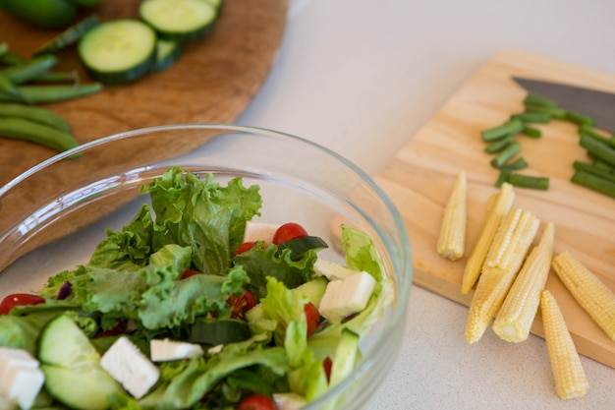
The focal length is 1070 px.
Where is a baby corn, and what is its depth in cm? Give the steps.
Position in the image: (500, 269)
Edges: (468, 342), (526, 210)
Apparent span = sqrt((526 - 468)^2 + (342 - 210)^2) = 144 px
Real span: about 7.2 cm
Distance from the camera = focal length * real span / apparent span = 1070 * 7.2 / 144 = 53.5 cm
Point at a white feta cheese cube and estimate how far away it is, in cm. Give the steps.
Position in the image: (130, 367)
Edges: (110, 347), (149, 388)
Apparent span = sqrt((149 - 110)^2 + (388 - 347)^2) = 57 px
Real span: about 2.3 cm
Distance from the camera = focal length * real span / apparent span = 1070 * 2.3 / 57 = 43.2 cm
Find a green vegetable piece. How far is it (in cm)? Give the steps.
Position in the image: (69, 35)
Edges: (35, 55), (98, 17)
Apparent span = sqrt((98 - 35)^2 + (55 - 17)^2) = 74 px
Real span: about 5.0 cm
Distance from the camera = focal length * real span / apparent span = 1070 * 5.0 / 74 = 72.3 cm
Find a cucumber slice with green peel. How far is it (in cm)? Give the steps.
Position in the image: (118, 50)
Edges: (81, 58), (155, 43)
Apparent span = sqrt((155 - 81)^2 + (58 - 43)^2) = 76 px
Real span: about 4.9 cm
Distance from the camera = focal length * real span / apparent span = 1070 * 4.9 / 76 = 69.0 cm
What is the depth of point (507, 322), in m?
0.504
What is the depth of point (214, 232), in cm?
51.2
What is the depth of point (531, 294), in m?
0.519
